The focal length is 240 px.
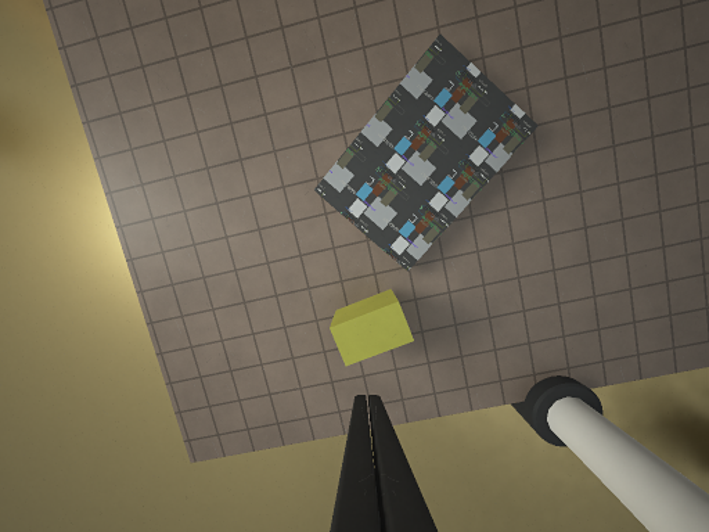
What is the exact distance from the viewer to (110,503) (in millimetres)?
1251

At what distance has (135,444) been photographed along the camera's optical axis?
1.21m

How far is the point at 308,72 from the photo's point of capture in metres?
0.30

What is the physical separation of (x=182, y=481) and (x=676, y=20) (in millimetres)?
2075

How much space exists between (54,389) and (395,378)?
180.7 cm

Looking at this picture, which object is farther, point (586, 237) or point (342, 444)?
point (342, 444)

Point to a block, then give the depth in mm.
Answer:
(370, 327), 262 mm

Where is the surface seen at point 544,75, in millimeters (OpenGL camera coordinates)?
(228, 228, -292)

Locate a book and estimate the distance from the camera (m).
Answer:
(425, 154), 0.286 m

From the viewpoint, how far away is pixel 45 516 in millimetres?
1271

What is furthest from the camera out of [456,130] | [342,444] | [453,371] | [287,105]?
[342,444]

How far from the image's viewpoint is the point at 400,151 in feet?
0.94

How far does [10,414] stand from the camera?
1.21m

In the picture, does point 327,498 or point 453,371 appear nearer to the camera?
point 453,371

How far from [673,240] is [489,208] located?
23.5 cm

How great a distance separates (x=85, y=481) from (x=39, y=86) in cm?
187.9

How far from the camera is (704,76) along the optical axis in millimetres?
287

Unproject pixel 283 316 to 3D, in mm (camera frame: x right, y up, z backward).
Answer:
(-98, -69, -333)

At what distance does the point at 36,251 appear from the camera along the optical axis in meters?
1.12
